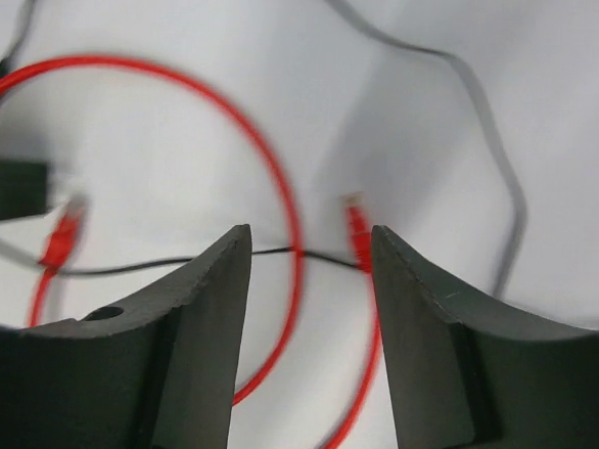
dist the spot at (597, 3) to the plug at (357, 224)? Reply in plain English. About 6 in apart.
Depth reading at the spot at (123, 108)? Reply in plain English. Approximately 8 in.
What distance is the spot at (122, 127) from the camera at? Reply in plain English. That's 8 in.
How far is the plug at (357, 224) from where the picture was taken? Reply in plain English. 8 in from the camera.
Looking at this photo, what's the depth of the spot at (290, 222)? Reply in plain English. 8 in, roughly.
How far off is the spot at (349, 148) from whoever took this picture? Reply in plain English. The depth is 8 in.
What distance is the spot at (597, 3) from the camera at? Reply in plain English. 7 in or so.
